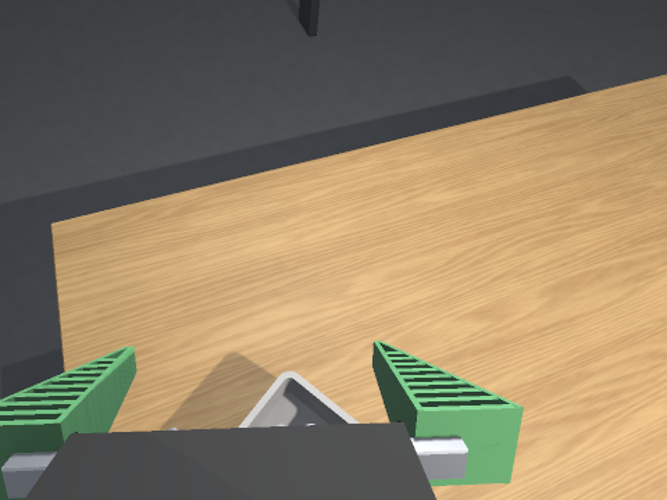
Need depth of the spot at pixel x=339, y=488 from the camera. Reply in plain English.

0.08 m, roughly.

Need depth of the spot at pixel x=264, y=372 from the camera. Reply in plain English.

0.46 m, roughly.

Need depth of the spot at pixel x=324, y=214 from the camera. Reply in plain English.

0.59 m, roughly.

